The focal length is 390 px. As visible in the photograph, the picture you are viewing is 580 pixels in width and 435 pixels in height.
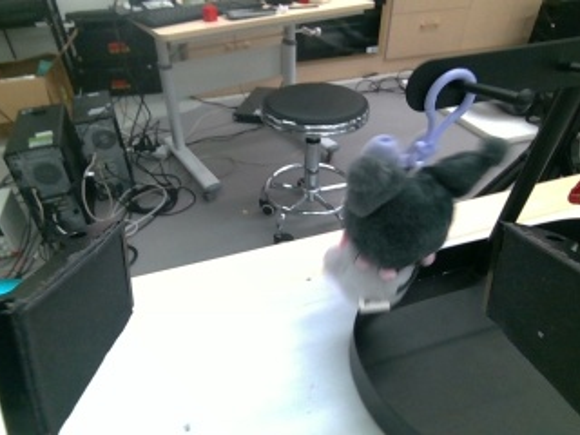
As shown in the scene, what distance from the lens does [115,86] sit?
239.5 cm

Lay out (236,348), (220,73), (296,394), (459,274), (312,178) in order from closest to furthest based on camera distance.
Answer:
(296,394)
(236,348)
(459,274)
(312,178)
(220,73)

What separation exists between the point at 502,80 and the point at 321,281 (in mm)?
200

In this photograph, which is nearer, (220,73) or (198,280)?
(198,280)

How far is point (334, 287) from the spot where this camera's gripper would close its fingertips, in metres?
0.226

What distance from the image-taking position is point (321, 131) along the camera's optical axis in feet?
3.462

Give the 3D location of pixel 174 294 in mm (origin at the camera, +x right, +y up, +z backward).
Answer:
(-101, -68, -341)

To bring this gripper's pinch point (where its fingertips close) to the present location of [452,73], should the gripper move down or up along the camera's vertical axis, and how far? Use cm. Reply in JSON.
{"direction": "up", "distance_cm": 7.5}

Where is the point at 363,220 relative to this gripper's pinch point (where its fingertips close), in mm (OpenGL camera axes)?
(37, 6, -107)

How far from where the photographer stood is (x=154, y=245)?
133.6 centimetres

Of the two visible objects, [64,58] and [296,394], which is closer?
[296,394]

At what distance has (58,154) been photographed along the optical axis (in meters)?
1.186

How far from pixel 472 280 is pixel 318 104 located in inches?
34.59

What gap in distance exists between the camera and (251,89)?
2442 millimetres

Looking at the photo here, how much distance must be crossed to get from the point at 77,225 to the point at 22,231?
0.215 meters

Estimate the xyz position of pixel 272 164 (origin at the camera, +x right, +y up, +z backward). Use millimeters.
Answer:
(-79, 239, -1766)

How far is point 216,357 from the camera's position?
0.278 meters

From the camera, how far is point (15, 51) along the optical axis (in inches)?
91.34

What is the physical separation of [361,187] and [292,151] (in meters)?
1.672

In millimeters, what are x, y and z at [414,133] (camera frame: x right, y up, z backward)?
(624, 426, -2022)

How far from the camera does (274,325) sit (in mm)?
301

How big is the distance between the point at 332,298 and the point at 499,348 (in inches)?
4.86

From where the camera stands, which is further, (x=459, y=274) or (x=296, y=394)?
(x=459, y=274)

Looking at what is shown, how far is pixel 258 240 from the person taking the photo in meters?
1.353

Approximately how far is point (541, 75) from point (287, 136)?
1814 mm

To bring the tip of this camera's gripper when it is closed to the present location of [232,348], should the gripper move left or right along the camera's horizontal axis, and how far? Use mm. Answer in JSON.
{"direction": "left", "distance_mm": 45}

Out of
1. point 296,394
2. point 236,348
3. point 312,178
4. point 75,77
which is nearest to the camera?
point 296,394
